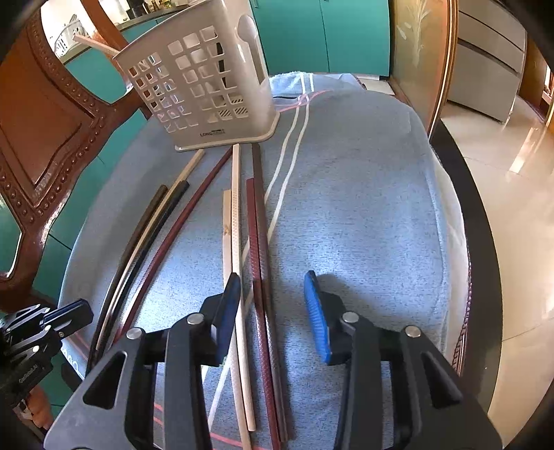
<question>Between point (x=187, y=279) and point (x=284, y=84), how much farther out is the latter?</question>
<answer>Approximately 4.0 inches.</answer>
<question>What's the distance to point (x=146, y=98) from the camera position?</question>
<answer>Estimated at 6.8 inches.</answer>
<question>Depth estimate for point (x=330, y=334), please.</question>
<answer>About 2.9 inches from the camera.</answer>
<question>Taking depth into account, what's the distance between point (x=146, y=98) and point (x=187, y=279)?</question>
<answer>Looks like 7.7 inches.</answer>
